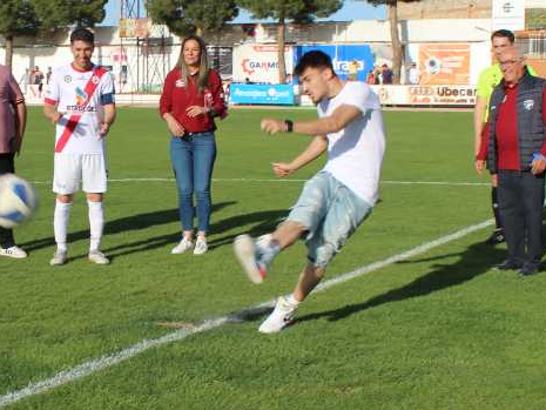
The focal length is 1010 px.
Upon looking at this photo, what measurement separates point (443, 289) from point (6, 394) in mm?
4052

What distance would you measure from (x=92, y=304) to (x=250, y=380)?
205 cm

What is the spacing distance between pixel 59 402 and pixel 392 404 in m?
1.69

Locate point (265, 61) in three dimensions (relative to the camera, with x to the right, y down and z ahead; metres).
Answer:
(-0.46, -8.20, 58.15)

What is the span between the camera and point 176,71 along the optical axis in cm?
928

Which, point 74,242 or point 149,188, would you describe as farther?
point 149,188

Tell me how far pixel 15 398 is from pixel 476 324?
131 inches

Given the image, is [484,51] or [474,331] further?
[484,51]

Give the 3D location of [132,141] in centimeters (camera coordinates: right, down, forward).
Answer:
(-346, -157, 2459)

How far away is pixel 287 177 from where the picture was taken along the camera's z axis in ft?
53.0

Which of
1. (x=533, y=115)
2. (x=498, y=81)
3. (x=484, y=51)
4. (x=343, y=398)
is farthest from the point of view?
(x=484, y=51)

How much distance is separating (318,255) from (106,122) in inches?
121

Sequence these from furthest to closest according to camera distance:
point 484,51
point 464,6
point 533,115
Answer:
point 464,6
point 484,51
point 533,115

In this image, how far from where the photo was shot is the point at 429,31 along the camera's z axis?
2448 inches

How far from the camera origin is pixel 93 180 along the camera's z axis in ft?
29.0

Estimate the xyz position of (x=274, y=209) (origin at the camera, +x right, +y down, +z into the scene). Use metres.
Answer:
(0.00, 0.06, 12.68)

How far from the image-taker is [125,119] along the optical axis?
35.8m

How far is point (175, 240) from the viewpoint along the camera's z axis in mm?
10272

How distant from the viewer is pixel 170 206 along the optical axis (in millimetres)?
12887

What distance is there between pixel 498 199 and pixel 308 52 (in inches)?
136

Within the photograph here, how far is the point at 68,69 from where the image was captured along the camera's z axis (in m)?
8.83

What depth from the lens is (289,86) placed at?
4710 cm
